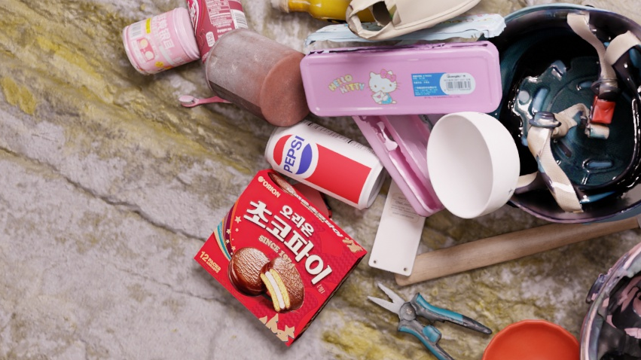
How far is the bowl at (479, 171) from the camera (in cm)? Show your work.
Edges: (471, 111), (471, 218)
Physical size across the view ~ 10.7 cm
Size in the image = 218 - 111 = 107 px
Focal length ~ 690 px
Depth = focal length * physical size / size in the image = 690 * 10.7 / 107 = 69.0 cm
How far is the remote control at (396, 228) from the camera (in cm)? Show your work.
Edges: (394, 181), (370, 266)
Physical size across the view ~ 10.4 cm
Size in the image = sqrt((394 - 370)**2 + (266 - 181)**2) = 88 px
Depth = focal length * physical size / size in the image = 690 * 10.4 / 88 = 81.5 cm
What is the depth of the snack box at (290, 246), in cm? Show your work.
Edges: (226, 212), (331, 295)
Physical size across the view ~ 15.5 cm
Size in the image = sqrt((331 - 226)**2 + (295 - 212)**2) = 134 px
Depth = focal length * physical size / size in the image = 690 * 15.5 / 134 = 79.8 cm
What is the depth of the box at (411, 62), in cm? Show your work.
Edges: (300, 70), (498, 61)
Physical size across the view ~ 21.5 cm
Size in the image = sqrt((498 - 300)**2 + (70 - 61)**2) = 198 px
Depth = focal length * physical size / size in the image = 690 * 21.5 / 198 = 74.9 cm
